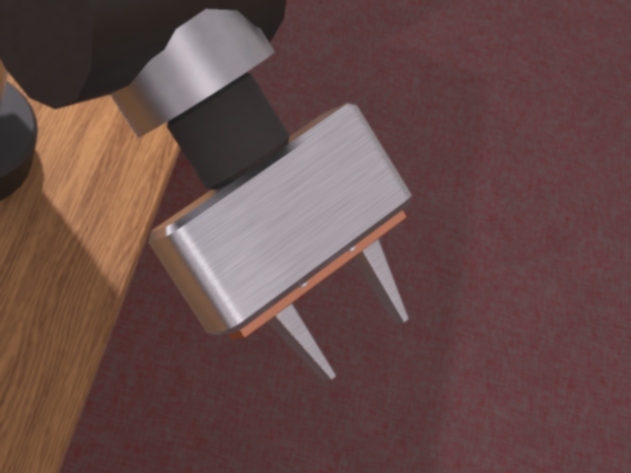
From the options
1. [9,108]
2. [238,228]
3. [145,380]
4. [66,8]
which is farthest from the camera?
[145,380]

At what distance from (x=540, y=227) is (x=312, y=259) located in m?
1.651

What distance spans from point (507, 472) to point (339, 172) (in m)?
1.294

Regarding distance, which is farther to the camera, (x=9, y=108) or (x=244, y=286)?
(x=9, y=108)

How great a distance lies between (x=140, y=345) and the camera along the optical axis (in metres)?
1.979

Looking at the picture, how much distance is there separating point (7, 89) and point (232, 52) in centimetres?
46.2

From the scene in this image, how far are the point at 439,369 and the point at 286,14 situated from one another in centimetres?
78.7

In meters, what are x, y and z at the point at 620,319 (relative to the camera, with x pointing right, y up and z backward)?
(0.464, -0.127, -2.273)

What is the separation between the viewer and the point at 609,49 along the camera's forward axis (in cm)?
279.1

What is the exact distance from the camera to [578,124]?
259.7cm

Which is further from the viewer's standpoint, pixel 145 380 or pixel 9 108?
pixel 145 380

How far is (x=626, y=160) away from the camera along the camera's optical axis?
8.408 feet

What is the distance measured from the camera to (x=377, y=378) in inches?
80.81

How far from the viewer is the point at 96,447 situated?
1.845 metres

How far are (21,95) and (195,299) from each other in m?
0.452

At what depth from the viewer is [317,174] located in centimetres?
77.0

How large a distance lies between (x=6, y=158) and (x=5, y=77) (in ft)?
0.197

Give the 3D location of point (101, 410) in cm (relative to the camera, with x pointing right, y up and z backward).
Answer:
(-27.1, -22.0, -188.7)

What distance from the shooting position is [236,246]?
0.746 metres

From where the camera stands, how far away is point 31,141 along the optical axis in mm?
1118

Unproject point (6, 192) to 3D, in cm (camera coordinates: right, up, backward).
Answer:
(-22.9, 3.3, -110.8)

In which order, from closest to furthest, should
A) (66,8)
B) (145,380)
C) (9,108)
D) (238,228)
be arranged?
1. (66,8)
2. (238,228)
3. (9,108)
4. (145,380)
